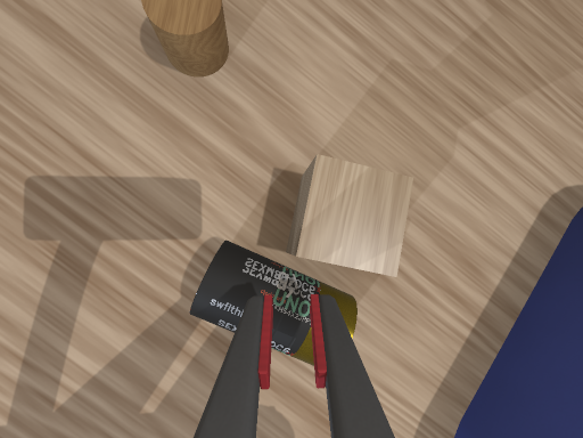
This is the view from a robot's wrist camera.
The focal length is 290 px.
The Euclidean distance from the battery at x=262, y=277 to the spot at x=450, y=73 measures 0.15 meters.
Looking through the camera, the cube at x=351, y=216 is about 0.11 meters away.
Between the cylinder at x=190, y=33 and the spot at x=145, y=224, the object deeper in the scene is the spot at x=145, y=224.
As the crow flies, the cube at x=351, y=216 to the cylinder at x=190, y=33 is 0.10 meters.
The range from the camera to the battery at x=262, y=277 is 0.11 meters.
